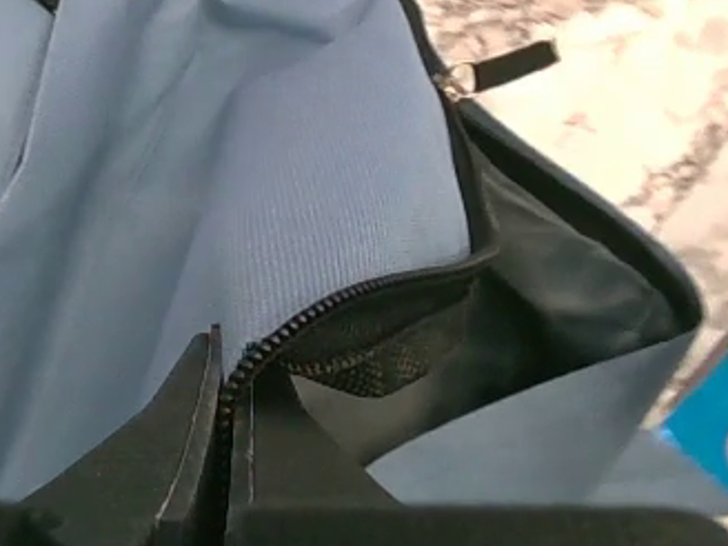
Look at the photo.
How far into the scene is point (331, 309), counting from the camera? Approximately 12.9 cm
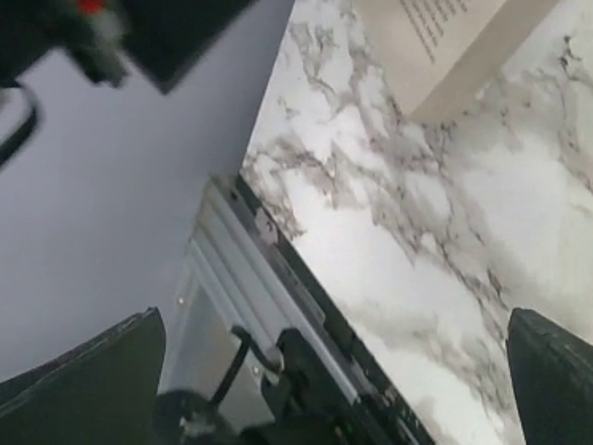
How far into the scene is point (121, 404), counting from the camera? Approximately 12.5 cm
